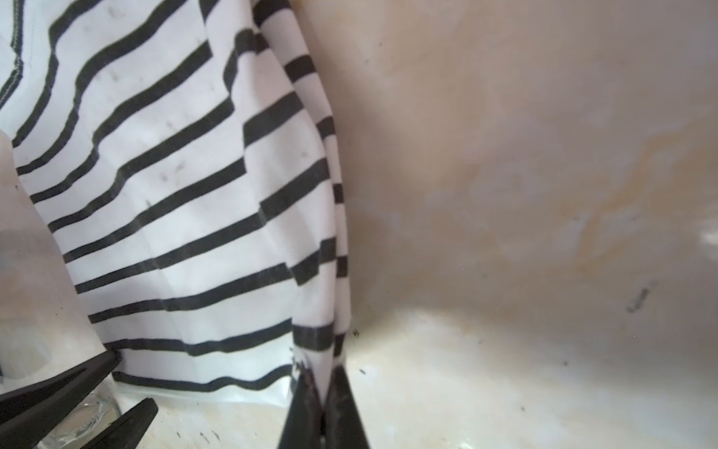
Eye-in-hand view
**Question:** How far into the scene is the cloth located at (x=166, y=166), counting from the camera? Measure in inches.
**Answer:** 4.7

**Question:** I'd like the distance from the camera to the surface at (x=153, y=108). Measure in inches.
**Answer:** 4.5

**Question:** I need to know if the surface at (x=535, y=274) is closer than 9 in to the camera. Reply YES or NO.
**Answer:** YES

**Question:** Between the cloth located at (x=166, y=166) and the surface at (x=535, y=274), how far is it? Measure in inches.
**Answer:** 5.0

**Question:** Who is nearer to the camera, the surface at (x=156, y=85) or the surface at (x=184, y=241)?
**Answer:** surface at (x=156, y=85)

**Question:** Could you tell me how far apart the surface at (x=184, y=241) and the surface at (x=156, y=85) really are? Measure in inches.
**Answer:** 2.2

